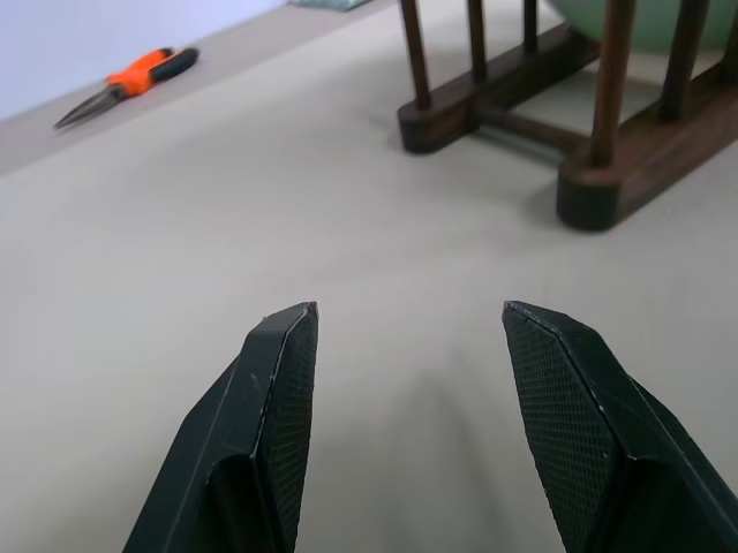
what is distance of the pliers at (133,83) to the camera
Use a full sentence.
The distance between the lens and the pliers at (133,83) is 42.2 cm.
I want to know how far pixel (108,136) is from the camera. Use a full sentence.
The scene depth at pixel (108,136) is 35.9 cm.
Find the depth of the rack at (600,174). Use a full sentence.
The range from the camera to the rack at (600,174) is 15.0 cm.
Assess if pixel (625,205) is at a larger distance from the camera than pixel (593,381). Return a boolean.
True
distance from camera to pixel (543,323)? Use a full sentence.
The depth of pixel (543,323) is 8.5 cm.
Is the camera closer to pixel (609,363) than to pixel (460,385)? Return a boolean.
True
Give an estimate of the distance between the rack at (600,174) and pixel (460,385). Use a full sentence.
The distance of the rack at (600,174) from pixel (460,385) is about 8.7 cm.
